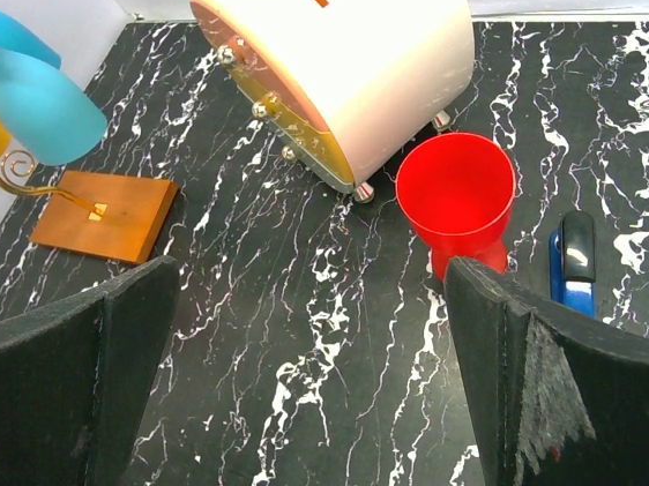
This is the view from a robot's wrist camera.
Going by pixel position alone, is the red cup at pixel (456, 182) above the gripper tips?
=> yes
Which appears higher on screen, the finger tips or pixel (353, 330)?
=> the finger tips
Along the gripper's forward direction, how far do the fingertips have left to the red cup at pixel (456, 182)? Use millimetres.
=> 175 millimetres
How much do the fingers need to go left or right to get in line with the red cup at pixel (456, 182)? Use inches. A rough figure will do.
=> 4 inches to the right
